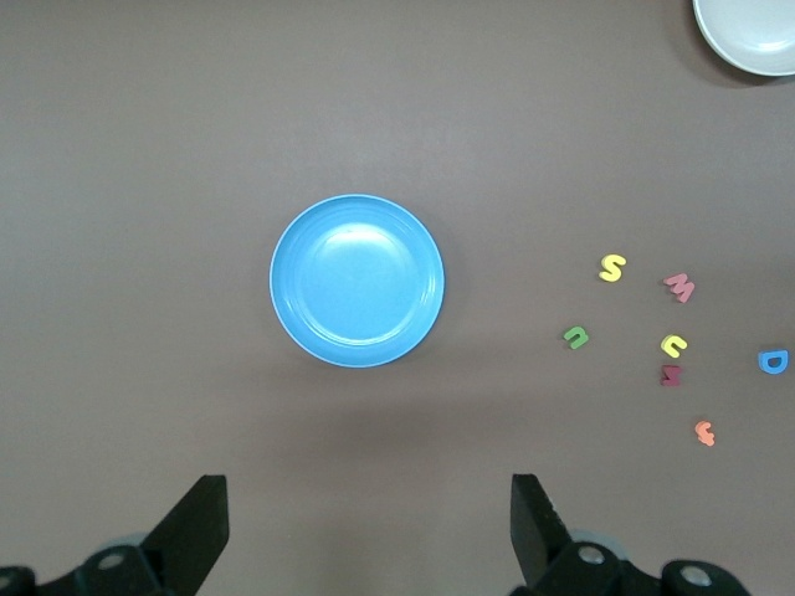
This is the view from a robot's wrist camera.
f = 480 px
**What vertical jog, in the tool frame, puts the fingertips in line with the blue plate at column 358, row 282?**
up 5.1 cm

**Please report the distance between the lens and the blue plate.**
56.3 cm

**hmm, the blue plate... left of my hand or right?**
left

